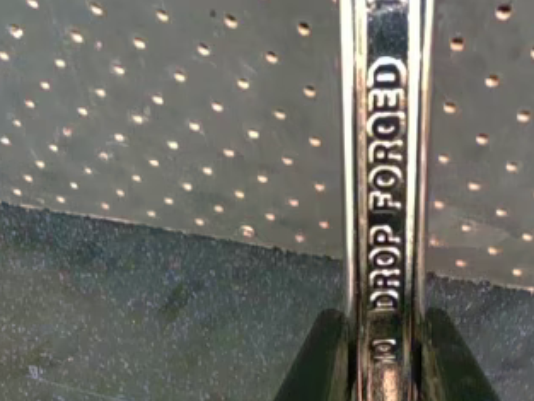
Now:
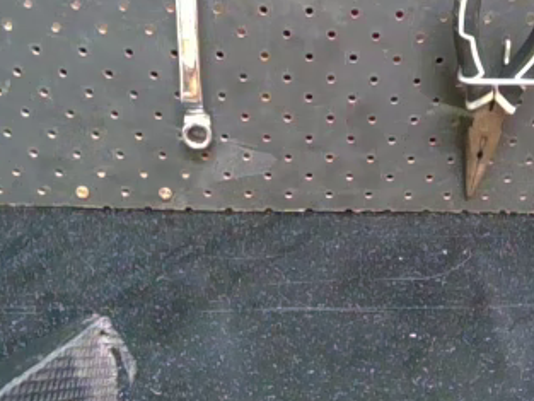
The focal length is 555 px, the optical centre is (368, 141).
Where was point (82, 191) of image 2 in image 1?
[248, 231]
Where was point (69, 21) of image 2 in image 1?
[222, 42]
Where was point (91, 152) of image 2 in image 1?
[257, 194]
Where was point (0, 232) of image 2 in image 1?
[157, 274]
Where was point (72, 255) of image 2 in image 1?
[239, 329]
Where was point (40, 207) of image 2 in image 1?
[198, 236]
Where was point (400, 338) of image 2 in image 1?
out of view
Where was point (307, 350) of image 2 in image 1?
out of view
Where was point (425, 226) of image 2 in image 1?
out of view
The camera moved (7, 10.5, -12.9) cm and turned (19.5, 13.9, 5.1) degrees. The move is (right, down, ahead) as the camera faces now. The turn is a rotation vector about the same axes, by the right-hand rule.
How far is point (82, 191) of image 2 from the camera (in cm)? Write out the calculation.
In image 1: (248, 231)
Lens distortion: small
Without the rotation = (248, 231) rotated by (-19.5, -13.9, -5.1) degrees = (87, 486)
Parallax in y = 486 - 191 = 295 px
Pixels from centre = 486 - 141 = 345 px
Depth = (focal length * move down - pixels from centre * move ahead) / parallax = (555 * 10.5 - 345 * (-12.9)) / 295 = (5827.5 - (-4450.5)) / 295 = 10278 / 295 = 34.8 cm
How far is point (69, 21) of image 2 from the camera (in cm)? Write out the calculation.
In image 1: (222, 42)
Lens distortion: small
Without the rotation = (222, 42) rotated by (-19.5, -13.9, -5.1) degrees = (63, 255)
Parallax in y = 255 - 21 = 234 px
Pixels from centre = 255 - 141 = 114 px
Depth = (focal length * move down - pixels from centre * move ahead) / parallax = (555 * 10.5 - 114 * (-12.9)) / 234 = (5827.5 - (-1470.6)) / 234 = 7298.1 / 234 = 31.2 cm
